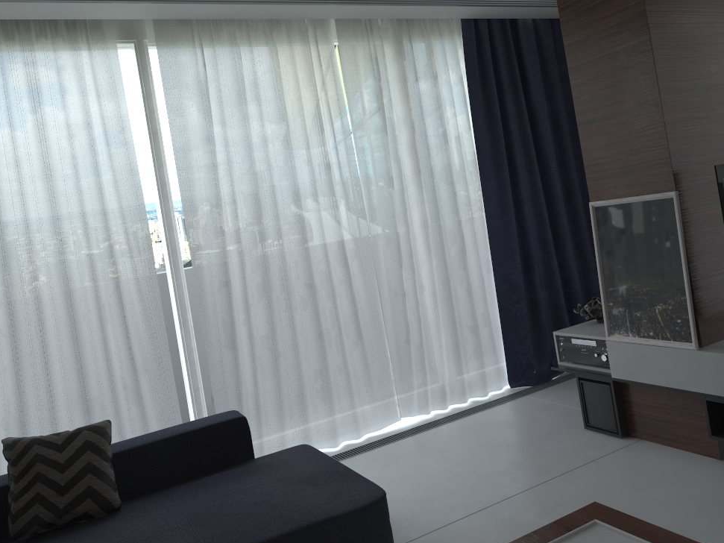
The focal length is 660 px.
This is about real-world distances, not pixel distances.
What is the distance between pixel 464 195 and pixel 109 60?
236 centimetres

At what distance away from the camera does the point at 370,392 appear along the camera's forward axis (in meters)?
4.08

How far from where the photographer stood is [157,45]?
3.51 metres

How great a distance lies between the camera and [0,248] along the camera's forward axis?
10.5 feet

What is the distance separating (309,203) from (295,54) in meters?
0.91

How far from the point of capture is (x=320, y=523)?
93.4 inches

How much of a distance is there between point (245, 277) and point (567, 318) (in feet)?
7.81

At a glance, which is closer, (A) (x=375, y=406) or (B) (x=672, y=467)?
(B) (x=672, y=467)

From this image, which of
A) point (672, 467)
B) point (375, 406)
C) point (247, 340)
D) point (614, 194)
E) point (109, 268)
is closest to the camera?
point (672, 467)

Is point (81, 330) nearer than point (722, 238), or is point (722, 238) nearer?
point (722, 238)

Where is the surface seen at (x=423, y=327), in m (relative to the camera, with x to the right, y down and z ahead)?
(0.40, 0.36, 4.32)

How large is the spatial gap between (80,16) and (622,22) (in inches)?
104

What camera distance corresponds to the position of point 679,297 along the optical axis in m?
2.97

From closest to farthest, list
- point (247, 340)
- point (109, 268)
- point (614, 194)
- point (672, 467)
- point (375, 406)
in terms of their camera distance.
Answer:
point (672, 467), point (614, 194), point (109, 268), point (247, 340), point (375, 406)

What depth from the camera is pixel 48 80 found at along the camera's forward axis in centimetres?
334

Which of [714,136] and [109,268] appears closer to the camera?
[714,136]

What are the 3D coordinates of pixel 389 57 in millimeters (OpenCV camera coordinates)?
(181, -1404, 4218)

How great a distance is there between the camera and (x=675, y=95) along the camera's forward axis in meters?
2.91

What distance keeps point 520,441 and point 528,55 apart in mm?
2712

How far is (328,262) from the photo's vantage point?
3955 millimetres

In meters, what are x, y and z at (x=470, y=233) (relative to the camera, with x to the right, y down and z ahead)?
(0.74, -0.26, 4.47)

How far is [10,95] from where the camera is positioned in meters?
3.23

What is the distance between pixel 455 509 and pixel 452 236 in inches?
75.8
